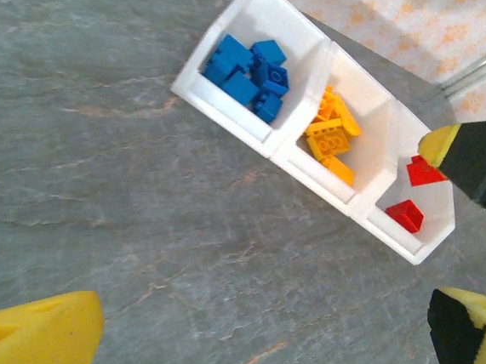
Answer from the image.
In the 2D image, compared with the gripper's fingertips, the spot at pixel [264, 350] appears lower.
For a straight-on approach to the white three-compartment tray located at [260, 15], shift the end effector 0.2 inches to the left and 3.1 inches up.
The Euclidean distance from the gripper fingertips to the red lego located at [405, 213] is 15.0 inches.
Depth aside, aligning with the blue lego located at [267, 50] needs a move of 0.2 inches to the right and 1.6 inches up.
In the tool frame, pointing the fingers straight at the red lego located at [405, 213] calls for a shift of 7.1 inches to the right and 5.9 inches down.
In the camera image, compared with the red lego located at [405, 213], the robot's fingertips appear lower.
